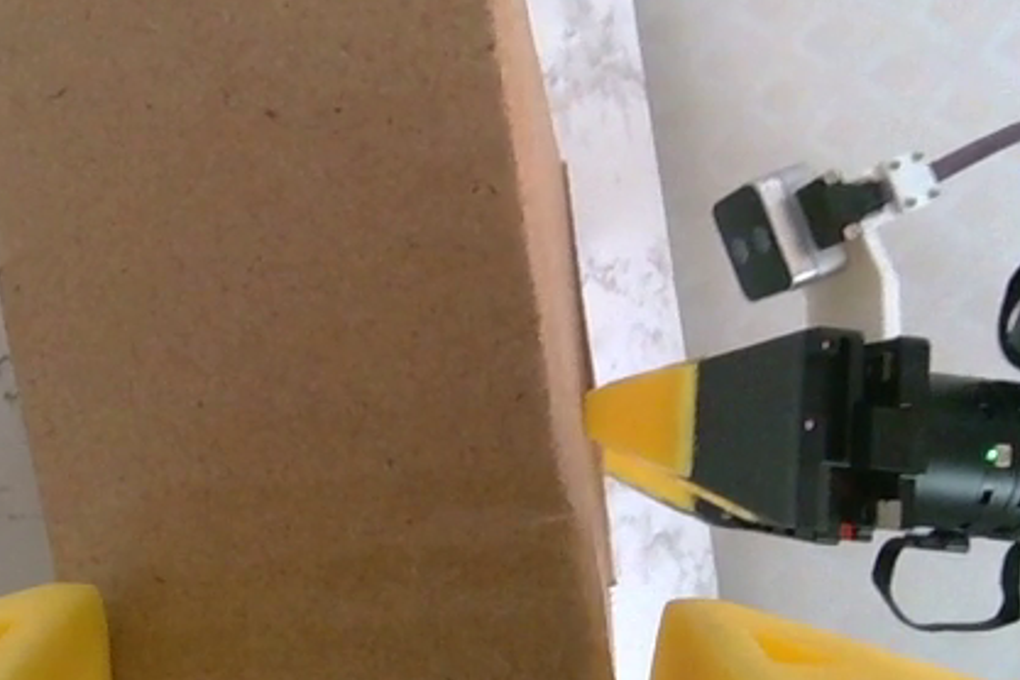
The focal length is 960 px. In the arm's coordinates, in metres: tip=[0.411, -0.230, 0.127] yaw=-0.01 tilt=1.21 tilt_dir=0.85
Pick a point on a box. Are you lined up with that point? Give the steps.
Box: at (284, 373)
Spot straight below the gripper: (387, 644)
Error right in the image ≈ -0.018 m
Error up in the image ≈ 0.024 m
Image right, in the arm's axes = (cos(yaw), sin(yaw)) = (cos(-0.01), sin(-0.01)) = (1.000, -0.010)
Image up, in the arm's axes = (-sin(yaw), cos(yaw)) = (0.010, 1.000)
Move = error right × image right + error up × image up = -0.018 × (1.000, -0.010) + 0.024 × (0.010, 1.000) = (-0.018, 0.024) m
Target = tip + move = (0.411, -0.230) + (-0.018, 0.024) = (0.393, -0.206) m
Length of the move = √((-0.018)² + 0.024²) = 0.030 m
Lined up (within 0.02 m)? 0.030 ≥ 0.02, so no
